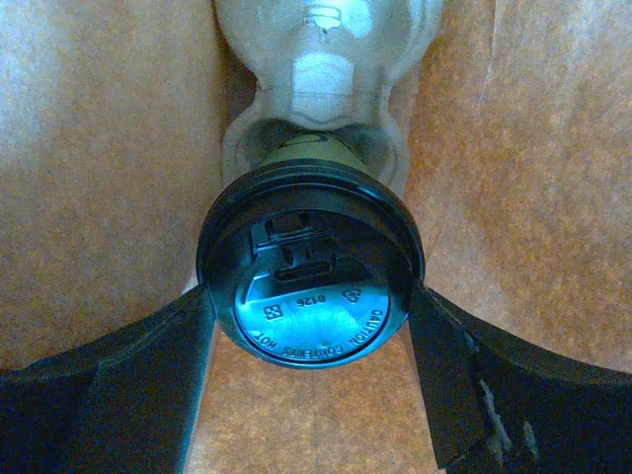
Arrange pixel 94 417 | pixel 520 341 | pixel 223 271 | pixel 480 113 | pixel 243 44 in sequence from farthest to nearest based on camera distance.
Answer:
1. pixel 480 113
2. pixel 243 44
3. pixel 223 271
4. pixel 520 341
5. pixel 94 417

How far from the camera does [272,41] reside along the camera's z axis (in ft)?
0.60

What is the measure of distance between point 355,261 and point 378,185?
1.17 inches

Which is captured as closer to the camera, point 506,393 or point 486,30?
point 506,393

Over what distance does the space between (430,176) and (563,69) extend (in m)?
0.10

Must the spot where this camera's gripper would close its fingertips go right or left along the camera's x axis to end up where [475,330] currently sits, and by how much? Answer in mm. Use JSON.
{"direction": "right", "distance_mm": 41}

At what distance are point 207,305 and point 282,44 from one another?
12.8cm

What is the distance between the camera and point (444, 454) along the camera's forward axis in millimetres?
102

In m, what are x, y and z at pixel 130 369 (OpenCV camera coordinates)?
(-0.037, 0.026, 0.077)

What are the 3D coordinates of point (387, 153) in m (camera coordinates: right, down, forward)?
(0.037, -0.046, 0.204)

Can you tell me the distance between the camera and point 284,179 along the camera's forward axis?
131mm

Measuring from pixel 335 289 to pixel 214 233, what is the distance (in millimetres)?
45

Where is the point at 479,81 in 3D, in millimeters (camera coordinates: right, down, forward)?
(99, -97, 233)

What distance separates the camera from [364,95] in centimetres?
19.2

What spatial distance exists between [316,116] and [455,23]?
106 mm

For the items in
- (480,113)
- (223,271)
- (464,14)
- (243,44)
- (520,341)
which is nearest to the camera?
(520,341)

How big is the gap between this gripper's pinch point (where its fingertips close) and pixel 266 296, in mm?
22

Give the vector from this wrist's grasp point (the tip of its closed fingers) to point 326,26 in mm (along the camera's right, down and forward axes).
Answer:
(6, -121, 32)

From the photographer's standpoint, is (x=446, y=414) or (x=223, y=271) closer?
(x=446, y=414)

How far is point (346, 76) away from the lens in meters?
0.19

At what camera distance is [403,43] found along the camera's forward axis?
7.31 inches

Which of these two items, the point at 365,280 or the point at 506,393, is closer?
the point at 506,393

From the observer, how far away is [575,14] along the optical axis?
0.22 m

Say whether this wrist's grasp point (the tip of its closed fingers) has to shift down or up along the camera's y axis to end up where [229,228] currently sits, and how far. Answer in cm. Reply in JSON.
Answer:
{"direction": "up", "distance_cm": 2.3}

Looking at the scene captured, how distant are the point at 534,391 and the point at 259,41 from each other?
7.14 inches

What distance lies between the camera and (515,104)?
0.789 feet

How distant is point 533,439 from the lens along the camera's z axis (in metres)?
0.06
